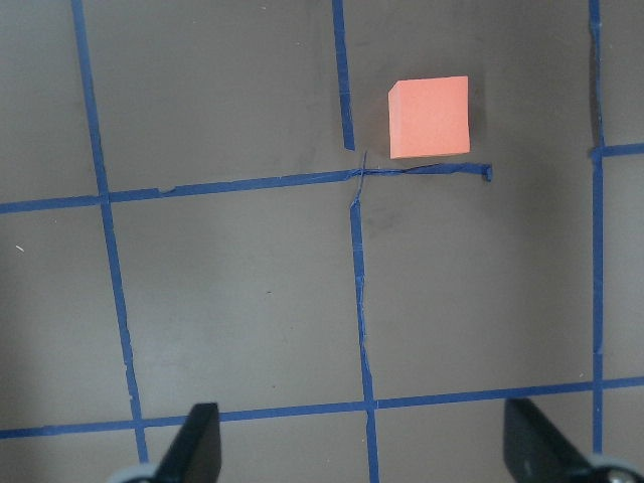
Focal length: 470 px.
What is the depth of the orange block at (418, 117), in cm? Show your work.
True size ≈ 6.6 cm
Endpoints: (390, 119), (467, 115)
Apparent size = √((467 - 390)² + (119 - 115)²) = 77 px
Depth = focal length · true size / apparent size = 470 · 6.6 / 77 = 40.3 cm
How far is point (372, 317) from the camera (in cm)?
47.6
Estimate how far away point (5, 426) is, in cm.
49.6
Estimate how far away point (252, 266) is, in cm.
47.0
